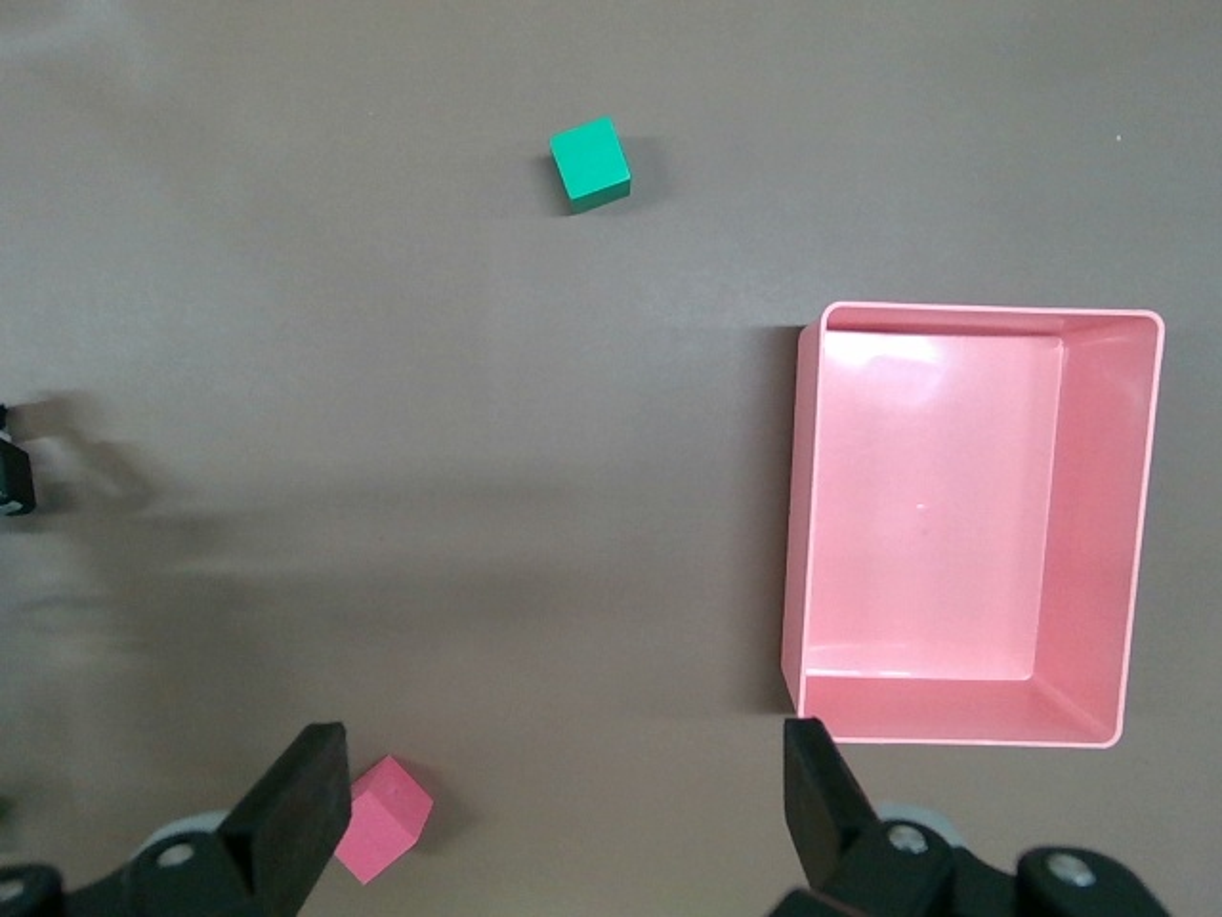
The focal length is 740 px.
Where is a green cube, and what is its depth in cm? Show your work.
Pixel: (592, 163)
Endpoints: (562, 175), (623, 153)
Span in pixels = sqrt((623 - 562)^2 + (175 - 153)^2) = 65 px
Actual span ≈ 4.8 cm
Depth = focal length * actual span / span in pixels = 740 * 4.8 / 65 = 54.6 cm
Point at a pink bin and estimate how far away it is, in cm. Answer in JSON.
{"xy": [974, 438], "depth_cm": 61.2}
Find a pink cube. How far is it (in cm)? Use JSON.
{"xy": [392, 807], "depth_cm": 59.6}
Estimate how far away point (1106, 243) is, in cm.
59.4
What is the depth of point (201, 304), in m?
0.61
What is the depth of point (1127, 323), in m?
0.53
